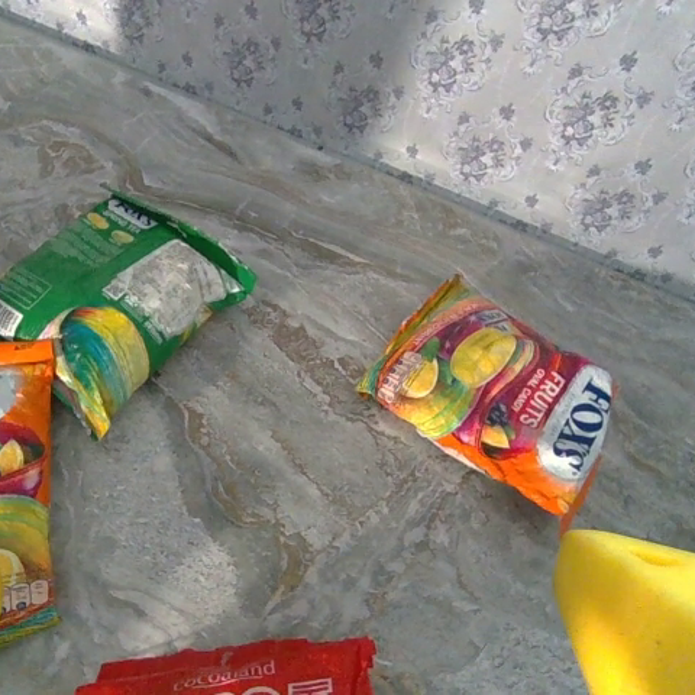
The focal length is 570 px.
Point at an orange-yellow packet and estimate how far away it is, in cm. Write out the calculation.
Location: (517, 406)
Opposite edges: (400, 329), (597, 458)
Size in the image = √((597 - 400)² + (458 - 329)²) = 235 px
Actual size ≈ 14.4 cm
Distance from the camera = focal length × actual size / size in the image = 570 × 14.4 / 235 = 34.9 cm
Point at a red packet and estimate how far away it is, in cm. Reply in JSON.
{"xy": [291, 666], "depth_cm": 23.3}
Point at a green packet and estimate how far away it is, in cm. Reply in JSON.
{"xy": [128, 281], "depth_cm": 34.6}
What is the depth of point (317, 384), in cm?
37.9
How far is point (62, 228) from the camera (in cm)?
41.7
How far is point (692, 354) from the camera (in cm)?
45.4
